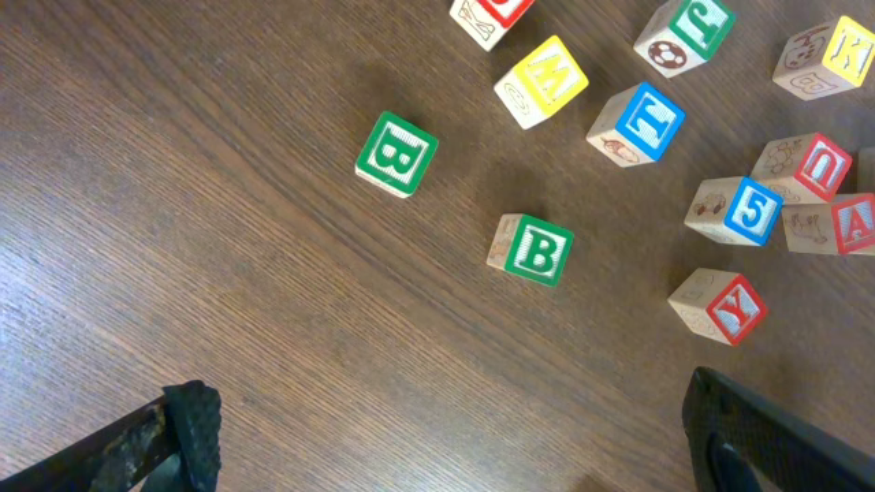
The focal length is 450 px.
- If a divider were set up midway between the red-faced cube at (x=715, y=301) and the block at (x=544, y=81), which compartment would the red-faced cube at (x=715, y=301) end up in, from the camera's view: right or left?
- Right
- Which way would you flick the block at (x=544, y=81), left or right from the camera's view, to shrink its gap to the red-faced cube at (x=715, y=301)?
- Right
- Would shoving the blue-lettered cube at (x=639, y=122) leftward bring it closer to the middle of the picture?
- Yes
